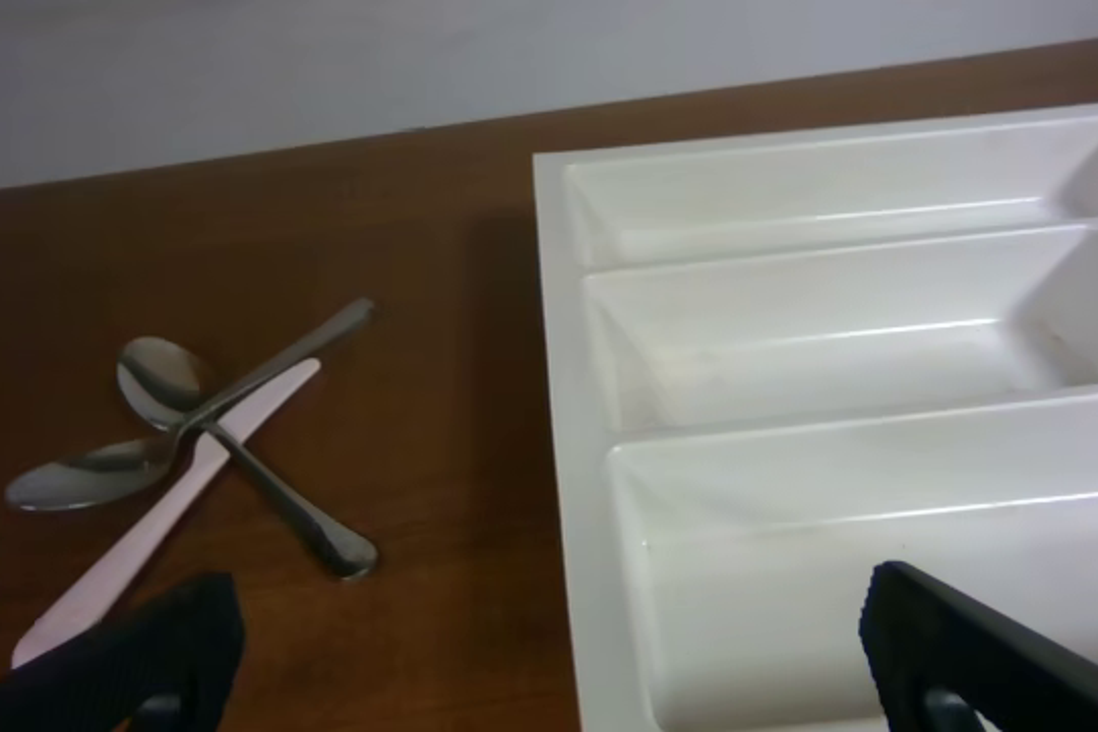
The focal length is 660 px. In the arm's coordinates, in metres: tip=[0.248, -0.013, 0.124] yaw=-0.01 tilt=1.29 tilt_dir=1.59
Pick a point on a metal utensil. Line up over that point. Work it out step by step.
Metal utensil: at (163, 375)
Going straight down, the gripper lands: below the image
Gap right in the image ≈ -0.205 m
Gap up in the image ≈ 0.191 m
Image right, in the arm's axes = (cos(yaw), sin(yaw)) = (cos(-0.01), sin(-0.01)) = (1.000, -0.010)
Image up, in the arm's axes = (-sin(yaw), cos(yaw)) = (0.010, 1.000)
Move = gap right × image right + gap up × image up = -0.205 × (1.000, -0.010) + 0.191 × (0.010, 1.000) = (-0.203, 0.193) m
New position = tip + move = (0.248, -0.013) + (-0.203, 0.193) = (0.045, 0.180) m
Length of the move = √((-0.203)² + 0.193²) = 0.280 m
Lined up before moving (within 0.02 m)? 0.280 ≥ 0.02, so no
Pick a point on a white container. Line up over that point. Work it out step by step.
White container: at (877, 312)
Going straight down, the gripper lands: below the image
Gap right in the image ≈ 0.145 m
Gap up in the image ≈ 0.205 m
Image right, in the arm's axes = (cos(yaw), sin(yaw)) = (cos(-0.01), sin(-0.01)) = (1.000, -0.010)
Image up, in the arm's axes = (-sin(yaw), cos(yaw)) = (0.010, 1.000)
Move = gap right × image right + gap up × image up = 0.145 × (1.000, -0.010) + 0.205 × (0.010, 1.000) = (0.147, 0.204) m
New position = tip + move = (0.248, -0.013) + (0.147, 0.204) = (0.395, 0.191) m
Length of the move = √(0.147² + 0.204²) = 0.251 m
Lined up before moving (within 0.02 m)? 0.251 ≥ 0.02, so no
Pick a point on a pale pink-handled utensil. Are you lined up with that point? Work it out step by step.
Pale pink-handled utensil: at (78, 611)
Going straight down, the gripper lands: below the image
Gap right in the image ≈ -0.194 m
Gap up in the image ≈ 0.075 m
Image right, in the arm's axes = (cos(yaw), sin(yaw)) = (cos(-0.01), sin(-0.01)) = (1.000, -0.010)
Image up, in the arm's axes = (-sin(yaw), cos(yaw)) = (0.010, 1.000)
Move = gap right × image right + gap up × image up = -0.194 × (1.000, -0.010) + 0.075 × (0.010, 1.000) = (-0.193, 0.077) m
New position = tip + move = (0.248, -0.013) + (-0.193, 0.077) = (0.055, 0.064) m
Length of the move = √((-0.193)² + 0.077²) = 0.208 m
Lined up (within 0.02 m)? 0.208 ≥ 0.02, so no
